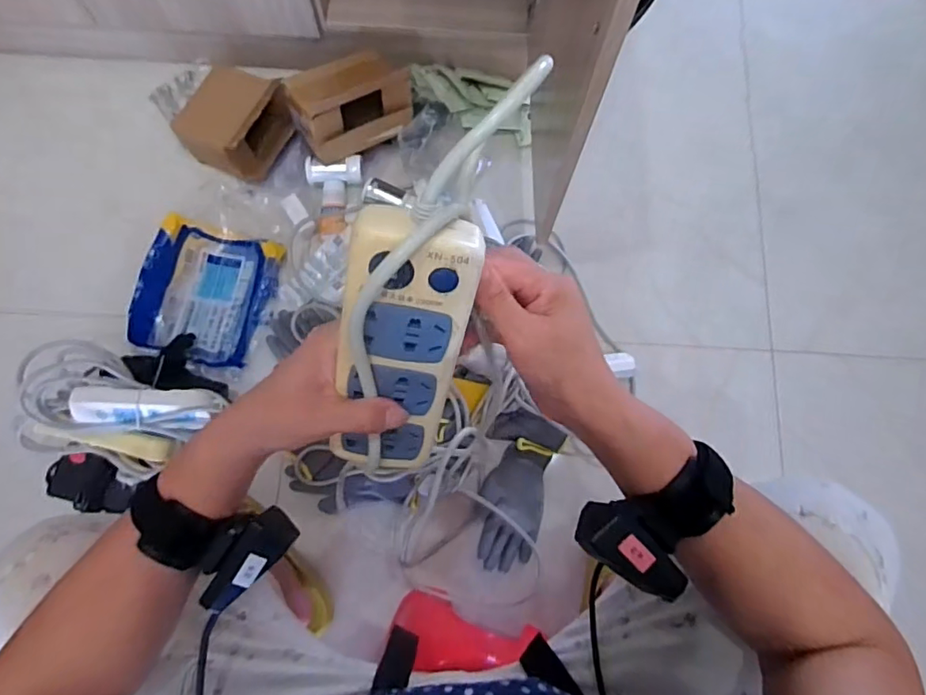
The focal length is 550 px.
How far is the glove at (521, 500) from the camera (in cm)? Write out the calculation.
Endpoints: (533, 413), (488, 571)
Real size ~ 25.5 cm
Size in pixels = sqrt((533 - 488)**2 + (571 - 413)**2) = 164 px
Depth = focal length * real size / size in pixels = 550 * 25.5 / 164 = 85.5 cm
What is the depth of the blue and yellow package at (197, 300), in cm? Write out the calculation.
Endpoints: (178, 214), (140, 348)
Real size ~ 23.1 cm
Size in pixels = sqrt((178 - 140)**2 + (348 - 214)**2) = 139 px
Depth = focal length * real size / size in pixels = 550 * 23.1 / 139 = 91.4 cm
